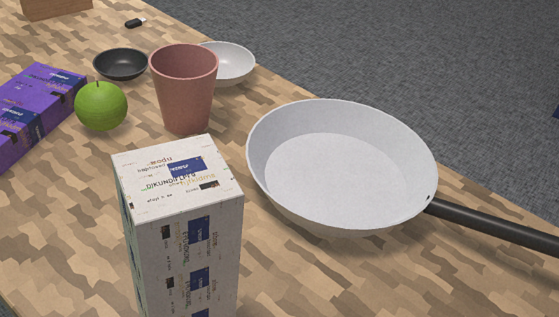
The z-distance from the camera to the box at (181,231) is 31.8 centimetres.
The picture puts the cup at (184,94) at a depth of 61.5 centimetres.
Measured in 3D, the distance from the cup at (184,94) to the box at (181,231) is 33.0 centimetres.
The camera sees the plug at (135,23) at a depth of 87.7 centimetres.
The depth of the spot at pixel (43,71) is 68.9 centimetres.
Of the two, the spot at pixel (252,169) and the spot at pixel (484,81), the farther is the spot at pixel (484,81).
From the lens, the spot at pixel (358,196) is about 61.4 centimetres away.
